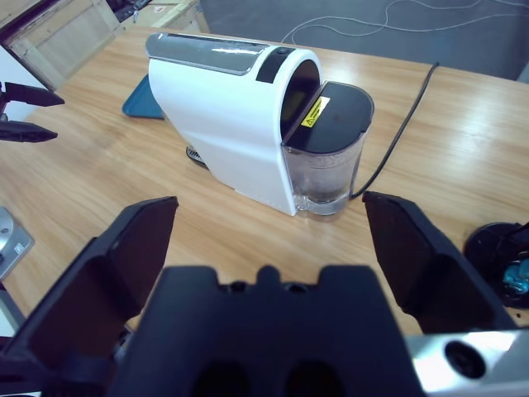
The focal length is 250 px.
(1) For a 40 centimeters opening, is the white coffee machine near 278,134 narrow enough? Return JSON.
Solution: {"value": true}
